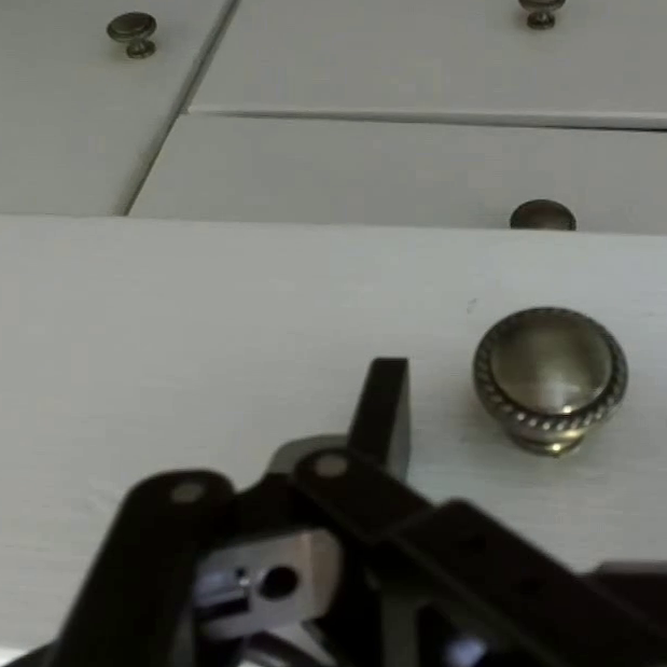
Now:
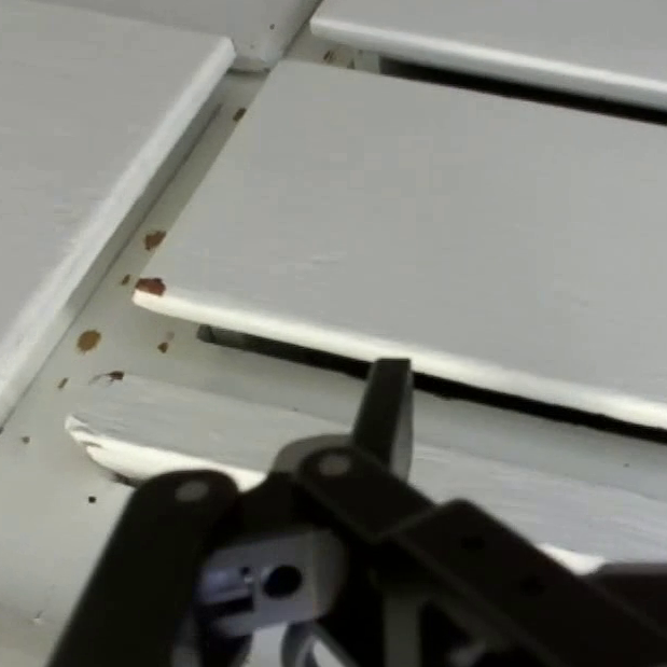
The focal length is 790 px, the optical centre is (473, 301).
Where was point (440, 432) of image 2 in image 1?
out of view
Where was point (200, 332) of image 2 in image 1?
out of view
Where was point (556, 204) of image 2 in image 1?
hidden
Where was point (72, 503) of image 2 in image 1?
out of view
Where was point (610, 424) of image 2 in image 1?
out of view
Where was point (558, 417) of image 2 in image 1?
out of view
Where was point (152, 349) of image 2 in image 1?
out of view
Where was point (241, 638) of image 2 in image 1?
on the gripper
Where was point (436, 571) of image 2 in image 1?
on the gripper
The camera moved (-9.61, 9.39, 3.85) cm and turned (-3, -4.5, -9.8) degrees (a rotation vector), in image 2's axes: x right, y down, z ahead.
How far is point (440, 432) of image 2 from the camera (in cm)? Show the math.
In image 1: out of view, so can't triangulate
Depth: about 21.3 cm
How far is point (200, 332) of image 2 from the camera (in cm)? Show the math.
In image 1: out of view, so can't triangulate
Depth: about 23.9 cm
